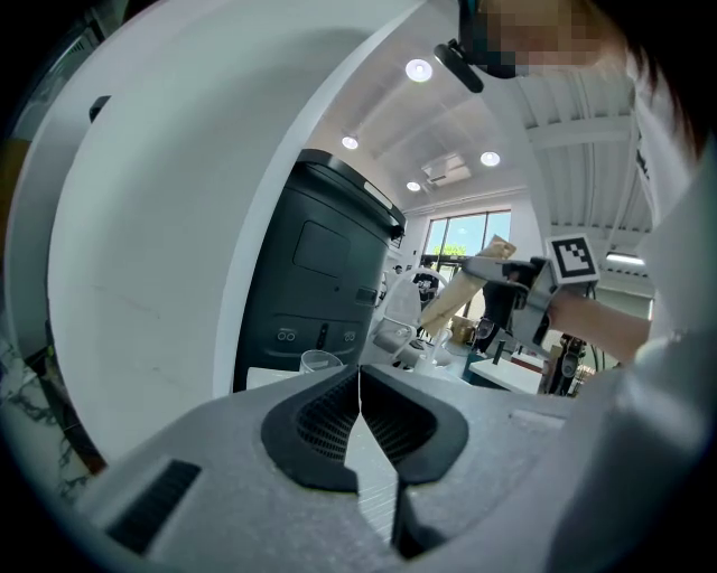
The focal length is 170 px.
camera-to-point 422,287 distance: 3.0 metres
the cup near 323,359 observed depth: 0.3 metres
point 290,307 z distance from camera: 0.4 metres
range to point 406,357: 1.0 metres
